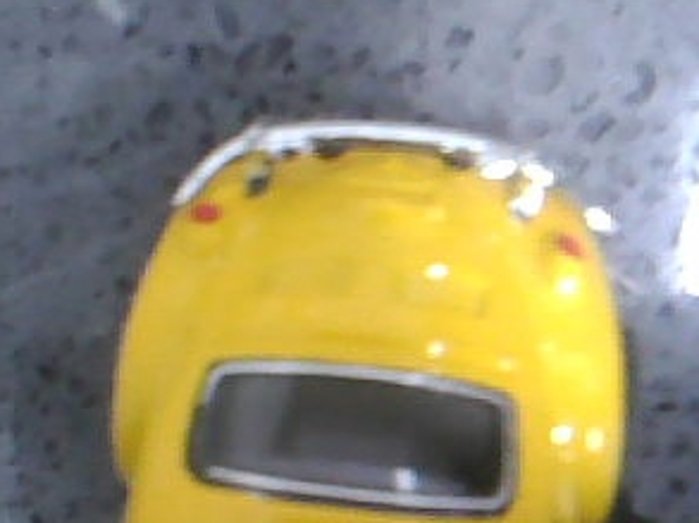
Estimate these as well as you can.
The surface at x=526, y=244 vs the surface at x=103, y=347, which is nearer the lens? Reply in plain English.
The surface at x=526, y=244 is in front.
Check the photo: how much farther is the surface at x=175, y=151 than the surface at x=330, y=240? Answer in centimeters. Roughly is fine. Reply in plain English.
Looks like 3 cm.
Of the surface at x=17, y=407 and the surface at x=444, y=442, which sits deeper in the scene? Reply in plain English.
The surface at x=17, y=407 is deeper.
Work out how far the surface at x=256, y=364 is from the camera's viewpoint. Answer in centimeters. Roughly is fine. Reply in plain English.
About 9 cm from the camera.
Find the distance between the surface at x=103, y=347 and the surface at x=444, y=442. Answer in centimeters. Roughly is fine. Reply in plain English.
The distance is about 5 cm.
